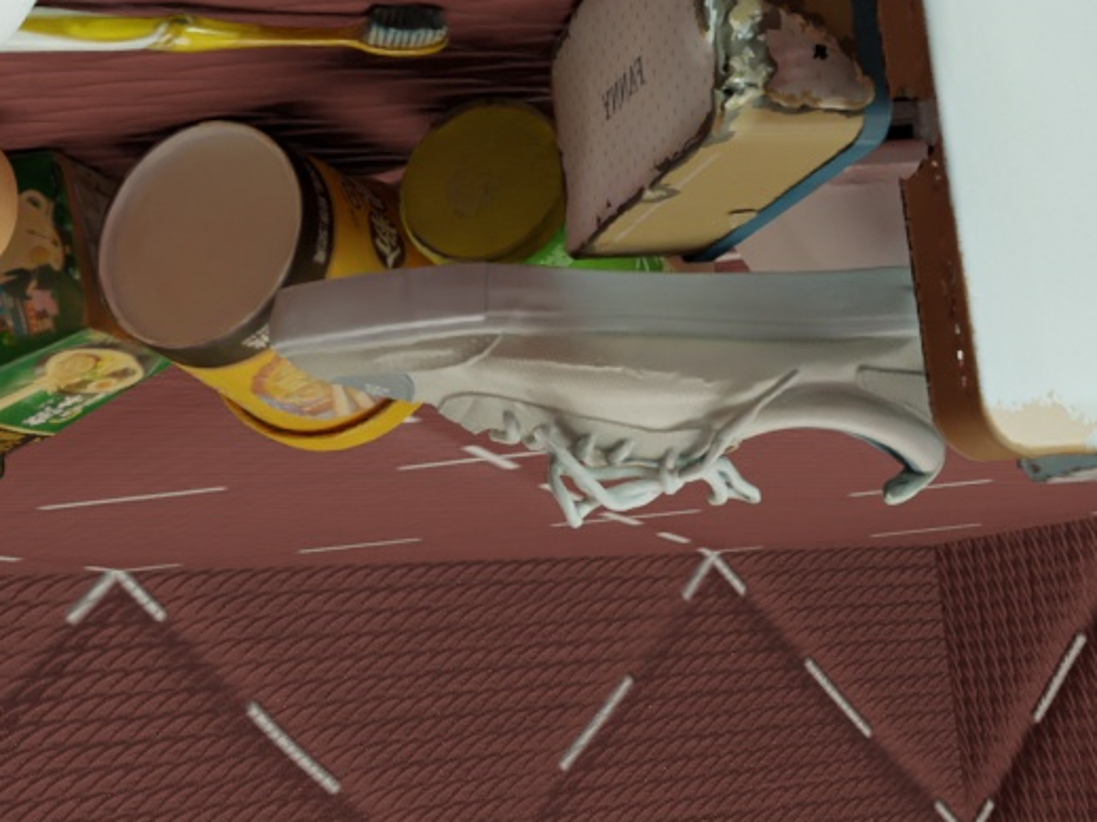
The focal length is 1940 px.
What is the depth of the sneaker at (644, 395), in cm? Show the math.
Opposite edges: (274, 352), (919, 352)
True size parallel to the image plane ≈ 22.7 cm
Size in pixels = 919 − 274 = 645 px
Distance from the camera = focal length × true size / size in pixels = 1940 × 22.7 / 645 = 68.3 cm
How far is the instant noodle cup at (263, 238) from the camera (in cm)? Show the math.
Opposite edges: (255, 128), (257, 432)
True size parallel to the image plane ≈ 12.3 cm
Size in pixels = √((257 − 255)² + (432 − 128)²) = 304 px
Distance from the camera = focal length × true size / size in pixels = 1940 × 12.3 / 304 = 78.5 cm
